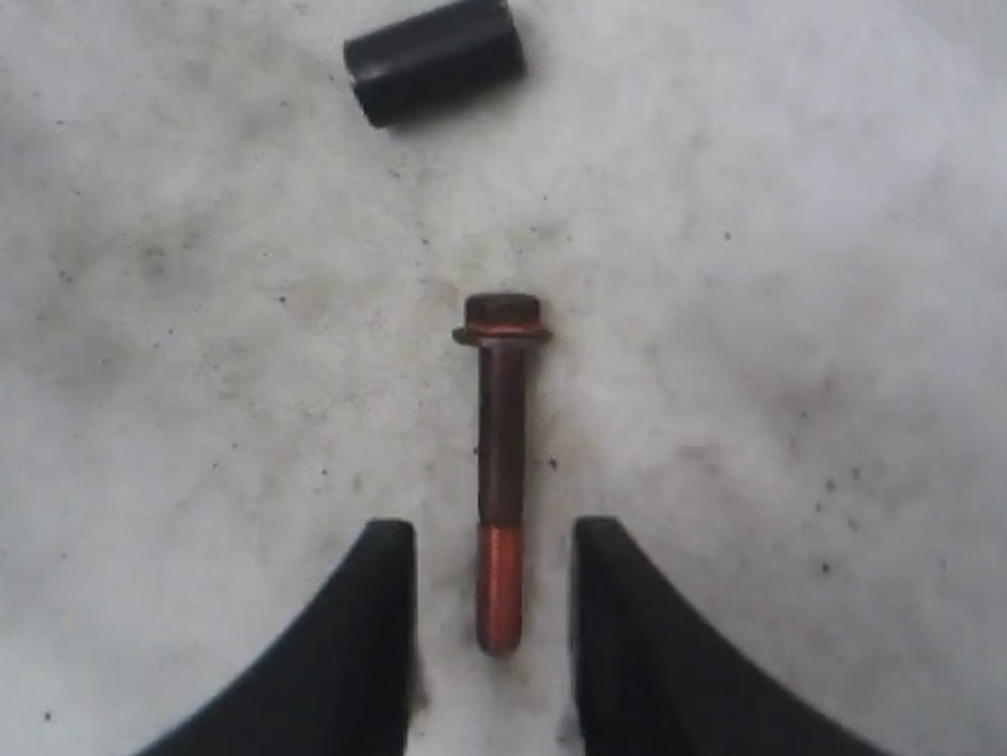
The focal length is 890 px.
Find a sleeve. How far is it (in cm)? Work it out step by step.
Location: (435, 55)
Endpoints: (353, 90), (516, 28)
Apparent span = sqrt((516 - 353)^2 + (90 - 28)^2) = 174 px
True span: about 3.4 cm
Distance from the camera = focal length * true span / apparent span = 890 * 3.4 / 174 = 17.4 cm
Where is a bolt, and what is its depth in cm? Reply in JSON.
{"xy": [497, 433], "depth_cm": 17.9}
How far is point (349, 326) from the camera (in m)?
0.19
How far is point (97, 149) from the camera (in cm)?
19.6
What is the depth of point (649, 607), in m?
0.09
